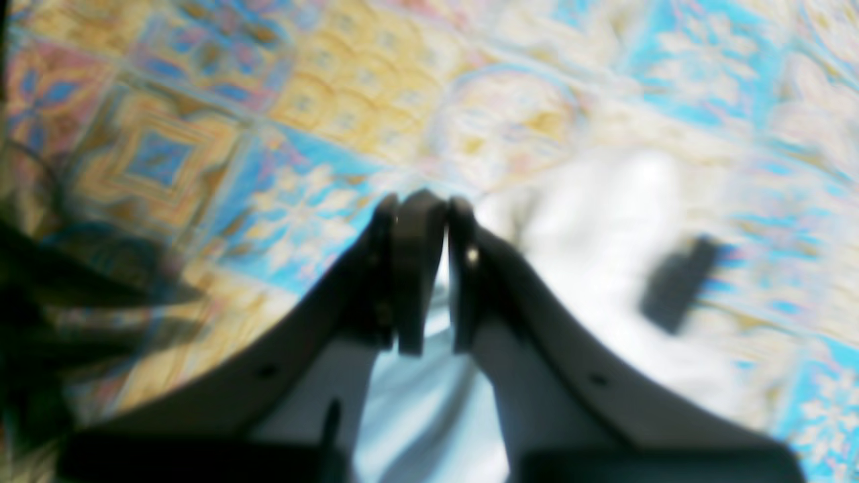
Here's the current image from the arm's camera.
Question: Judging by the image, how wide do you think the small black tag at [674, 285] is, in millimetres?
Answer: 28 mm

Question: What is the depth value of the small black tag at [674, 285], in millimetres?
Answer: 216 mm

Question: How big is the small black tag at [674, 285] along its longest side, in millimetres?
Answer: 60 mm

